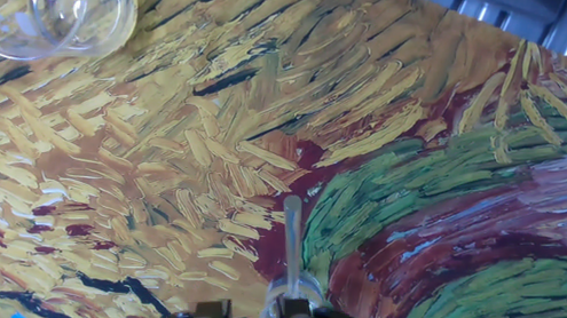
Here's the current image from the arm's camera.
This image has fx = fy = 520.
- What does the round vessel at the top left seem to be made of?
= Clear glass or plastic
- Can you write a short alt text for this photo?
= A see-through vessel and a thin grey rod over a surface covered in thick yellow, green and dark red brushstrokes.
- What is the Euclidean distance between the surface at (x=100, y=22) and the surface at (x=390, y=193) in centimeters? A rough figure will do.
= 30
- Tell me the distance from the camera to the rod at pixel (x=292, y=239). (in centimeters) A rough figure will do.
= 48
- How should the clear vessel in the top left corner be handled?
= Grip it gently and keep it steady, since it may be breakable.
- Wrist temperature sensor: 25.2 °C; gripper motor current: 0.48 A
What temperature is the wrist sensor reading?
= The wrist sensor is reading 25.2 °C.
